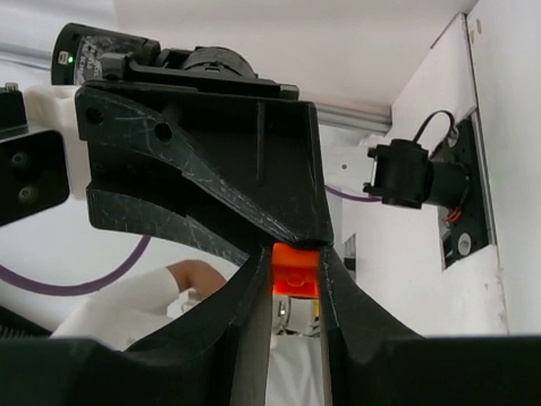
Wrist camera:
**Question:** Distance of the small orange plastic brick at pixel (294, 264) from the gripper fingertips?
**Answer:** The gap is 0.4cm.

